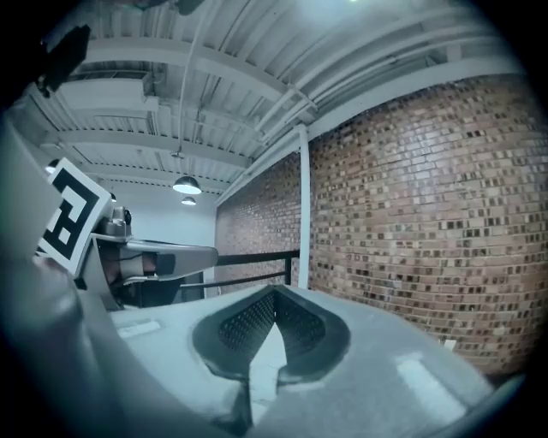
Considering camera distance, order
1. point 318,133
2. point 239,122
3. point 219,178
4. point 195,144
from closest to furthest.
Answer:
point 318,133 < point 239,122 < point 195,144 < point 219,178

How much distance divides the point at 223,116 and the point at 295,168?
1.242 metres

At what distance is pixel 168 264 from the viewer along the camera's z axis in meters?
0.092

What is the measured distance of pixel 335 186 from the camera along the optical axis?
1178 mm

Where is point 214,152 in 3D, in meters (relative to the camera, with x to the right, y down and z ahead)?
(-1.258, -1.435, 2.385)

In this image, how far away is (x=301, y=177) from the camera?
1323 millimetres

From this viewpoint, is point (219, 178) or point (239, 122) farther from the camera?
point (219, 178)

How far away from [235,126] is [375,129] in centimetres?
203.0

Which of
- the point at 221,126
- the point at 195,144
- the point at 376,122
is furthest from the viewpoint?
the point at 195,144

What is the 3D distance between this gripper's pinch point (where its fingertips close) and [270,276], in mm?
1224

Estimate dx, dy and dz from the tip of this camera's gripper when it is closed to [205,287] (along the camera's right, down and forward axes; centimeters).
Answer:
(-53.6, 46.6, 77.0)

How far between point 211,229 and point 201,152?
11.670 ft

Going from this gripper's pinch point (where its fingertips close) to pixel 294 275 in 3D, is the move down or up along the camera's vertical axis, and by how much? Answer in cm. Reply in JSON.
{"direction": "down", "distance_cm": 62.8}

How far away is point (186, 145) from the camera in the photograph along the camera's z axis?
2.046 m

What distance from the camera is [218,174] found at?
369.4 centimetres

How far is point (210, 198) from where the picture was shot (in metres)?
5.061

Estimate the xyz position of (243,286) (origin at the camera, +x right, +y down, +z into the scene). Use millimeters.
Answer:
(-694, 1476, 2691)

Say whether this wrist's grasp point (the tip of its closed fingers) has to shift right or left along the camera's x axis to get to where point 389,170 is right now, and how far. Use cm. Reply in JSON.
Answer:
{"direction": "right", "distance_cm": 90.2}

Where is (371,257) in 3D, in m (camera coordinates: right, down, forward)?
(0.763, 0.286, 0.859)

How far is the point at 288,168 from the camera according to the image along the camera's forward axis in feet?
5.878

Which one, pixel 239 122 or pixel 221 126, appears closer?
pixel 239 122

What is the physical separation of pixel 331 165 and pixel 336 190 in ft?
0.933

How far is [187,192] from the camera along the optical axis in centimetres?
208.2

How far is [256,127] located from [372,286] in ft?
7.019

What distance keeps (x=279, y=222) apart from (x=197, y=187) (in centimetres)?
151.3

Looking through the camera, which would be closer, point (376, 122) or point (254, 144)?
point (376, 122)

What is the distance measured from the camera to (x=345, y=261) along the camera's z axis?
1032mm
